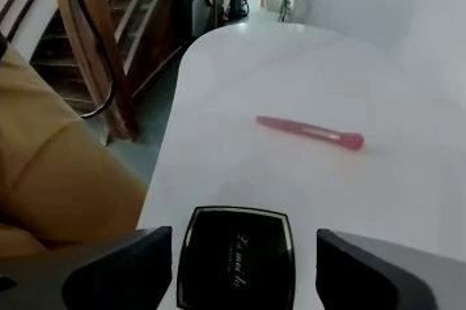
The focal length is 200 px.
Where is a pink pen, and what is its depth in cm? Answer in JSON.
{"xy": [308, 134], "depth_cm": 21.4}
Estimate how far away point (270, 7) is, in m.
3.840
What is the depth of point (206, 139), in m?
0.202
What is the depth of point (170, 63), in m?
2.007
